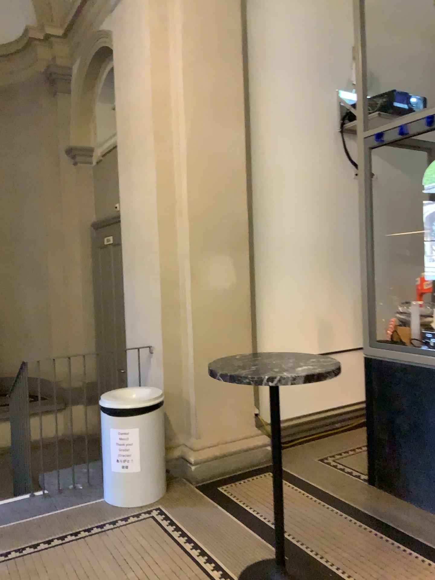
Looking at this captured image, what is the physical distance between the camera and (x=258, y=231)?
4.35 metres

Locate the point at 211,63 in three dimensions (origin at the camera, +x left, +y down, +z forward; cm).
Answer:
(5, -172, 379)

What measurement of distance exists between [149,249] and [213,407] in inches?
53.2

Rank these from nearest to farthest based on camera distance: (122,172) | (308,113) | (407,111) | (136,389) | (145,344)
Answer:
(407,111) < (136,389) < (145,344) < (122,172) < (308,113)

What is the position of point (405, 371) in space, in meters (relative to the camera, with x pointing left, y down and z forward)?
(-1.23, 0.57, 3.16)

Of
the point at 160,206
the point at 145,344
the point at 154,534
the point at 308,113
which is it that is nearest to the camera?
the point at 154,534

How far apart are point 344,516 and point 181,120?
2992 mm

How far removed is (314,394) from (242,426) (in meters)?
0.96

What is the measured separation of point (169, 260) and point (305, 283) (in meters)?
1.52

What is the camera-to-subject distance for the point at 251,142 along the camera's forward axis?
431 centimetres

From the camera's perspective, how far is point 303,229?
465 cm

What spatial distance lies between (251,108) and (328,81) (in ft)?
3.66

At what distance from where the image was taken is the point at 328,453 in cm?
411

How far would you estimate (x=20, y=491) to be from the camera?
12.0 feet

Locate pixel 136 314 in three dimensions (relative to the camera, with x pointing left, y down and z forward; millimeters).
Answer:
(704, 273, 4223)

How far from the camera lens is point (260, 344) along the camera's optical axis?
438 centimetres

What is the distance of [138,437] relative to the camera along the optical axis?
3.29 metres

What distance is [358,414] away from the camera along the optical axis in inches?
187

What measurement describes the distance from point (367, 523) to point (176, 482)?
1.36m

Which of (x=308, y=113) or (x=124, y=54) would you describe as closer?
(x=124, y=54)

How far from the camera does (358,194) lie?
470 cm

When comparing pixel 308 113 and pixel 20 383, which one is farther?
pixel 308 113

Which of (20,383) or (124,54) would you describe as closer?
(20,383)
